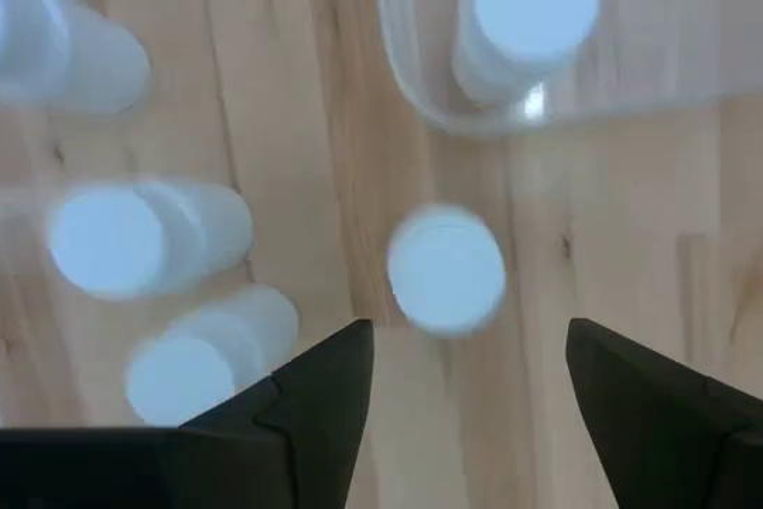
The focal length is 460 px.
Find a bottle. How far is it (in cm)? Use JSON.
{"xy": [146, 235], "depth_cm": 13.9}
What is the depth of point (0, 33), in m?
0.13
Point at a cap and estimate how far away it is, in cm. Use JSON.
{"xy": [447, 263], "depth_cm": 14.2}
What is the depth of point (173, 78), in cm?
20.0
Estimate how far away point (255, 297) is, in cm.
19.7
